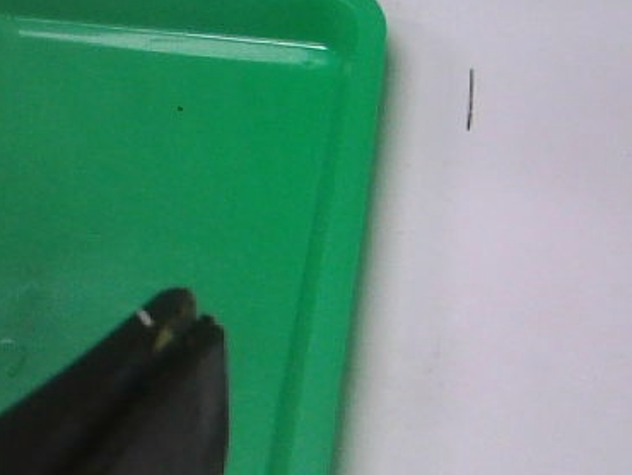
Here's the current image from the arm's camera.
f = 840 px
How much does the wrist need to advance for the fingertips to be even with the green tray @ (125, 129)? 260 millimeters.
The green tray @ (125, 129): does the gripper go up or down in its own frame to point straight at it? Down.
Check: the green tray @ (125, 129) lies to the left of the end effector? Yep.
